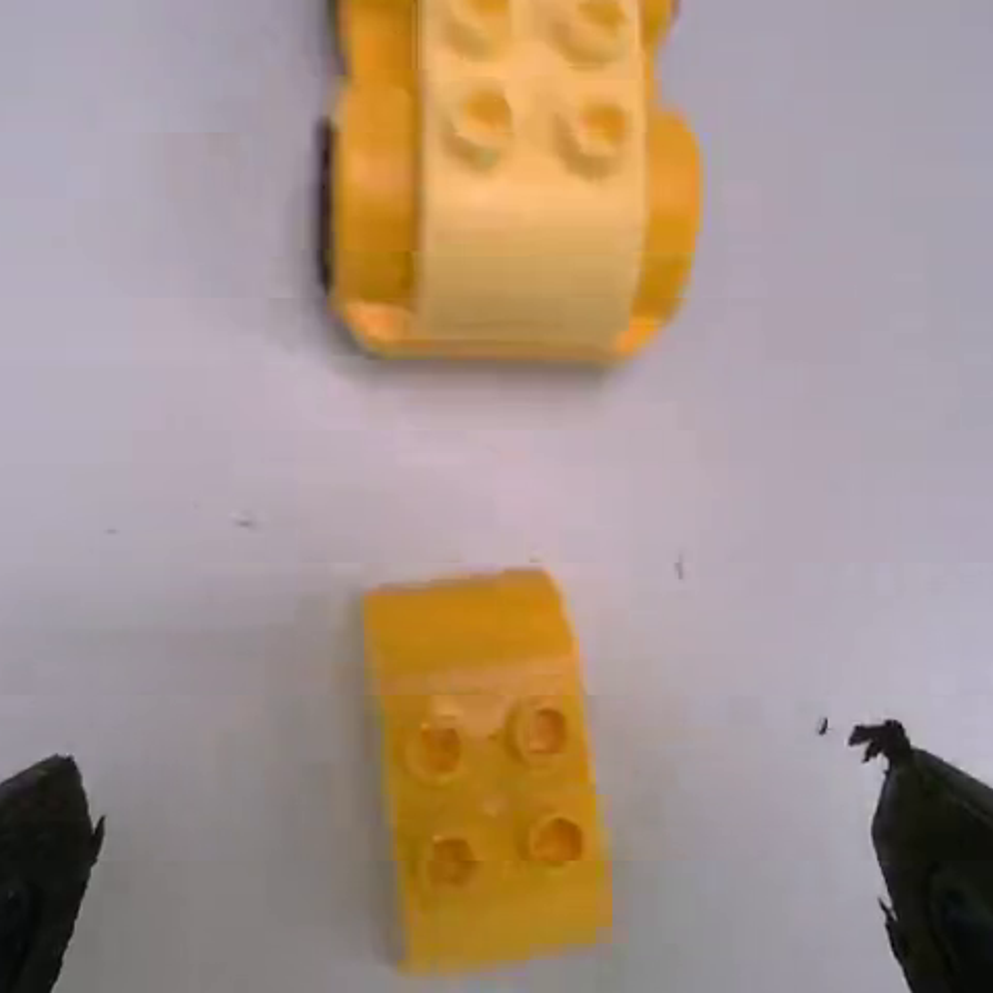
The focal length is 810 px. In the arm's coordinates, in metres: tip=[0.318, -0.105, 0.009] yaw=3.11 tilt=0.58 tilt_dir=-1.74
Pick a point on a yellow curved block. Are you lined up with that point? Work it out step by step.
Yellow curved block: at (516, 187)
Going straight down, the gripper lands at: (470, 757)
Gap right in the image ~ 0.005 m
Gap up in the image ~ 0.079 m
Image right, in the arm's axes = (cos(yaw), sin(yaw)) = (cos(3.11), sin(3.11)) = (-1.000, 0.032)
Image up, in the arm's axes = (-sin(yaw), cos(yaw)) = (-0.032, -1.000)
Move = gap right * image right + gap up * image up = 0.005 * (-1.000, 0.032) + 0.079 * (-0.032, -1.000) = (-0.008, -0.079) m
Goal = tip + move = (0.318, -0.105) + (-0.008, -0.079) = (0.310, -0.184) m
Distance to move = sqrt((-0.008)**2 + (-0.079)**2) = 0.079 m
Lined up (within 0.02 m)? 0.079 >= 0.02, so no
